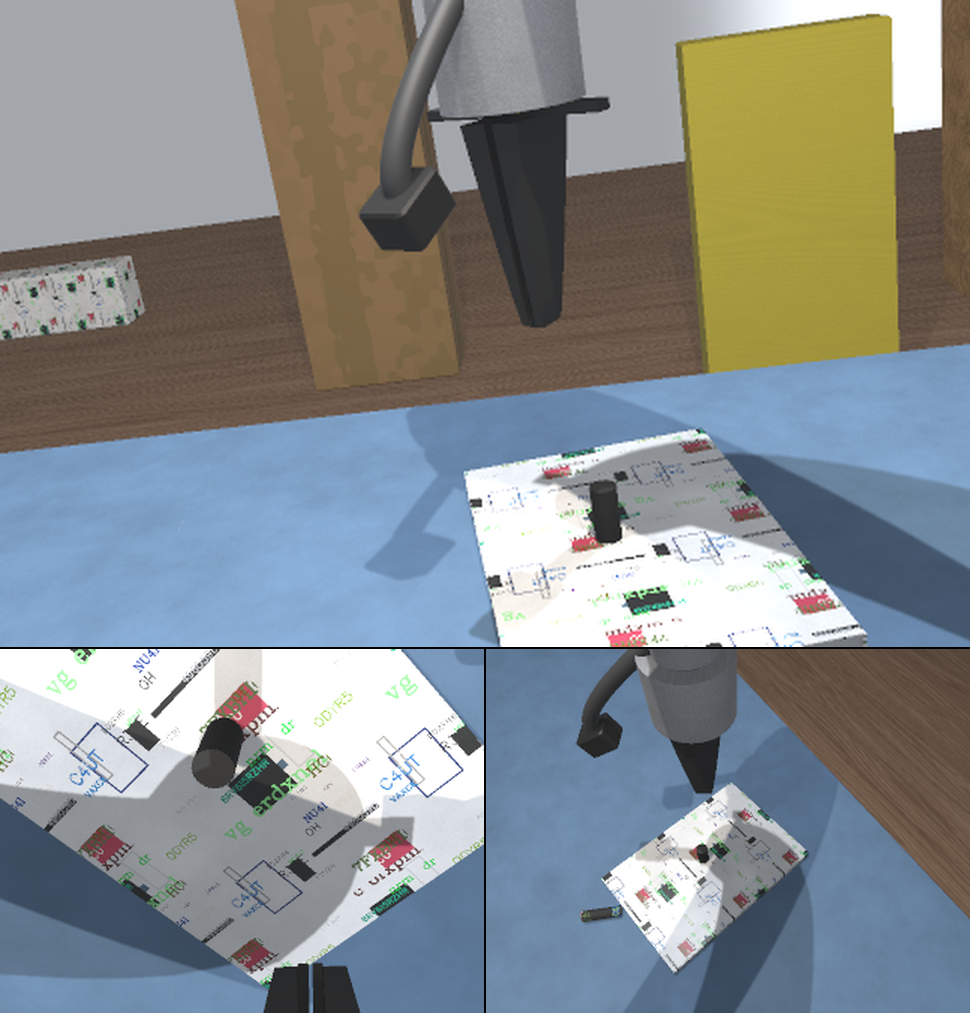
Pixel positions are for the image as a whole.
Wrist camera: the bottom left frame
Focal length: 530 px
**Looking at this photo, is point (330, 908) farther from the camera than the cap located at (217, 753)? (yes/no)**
Yes.

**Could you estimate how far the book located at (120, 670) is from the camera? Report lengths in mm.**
Approx. 200 mm.

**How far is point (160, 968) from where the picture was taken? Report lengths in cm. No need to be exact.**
Approx. 30 cm.

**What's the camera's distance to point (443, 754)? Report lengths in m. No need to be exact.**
Approx. 0.20 m.

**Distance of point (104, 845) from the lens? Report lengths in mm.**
Approx. 243 mm.

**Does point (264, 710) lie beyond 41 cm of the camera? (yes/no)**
No.

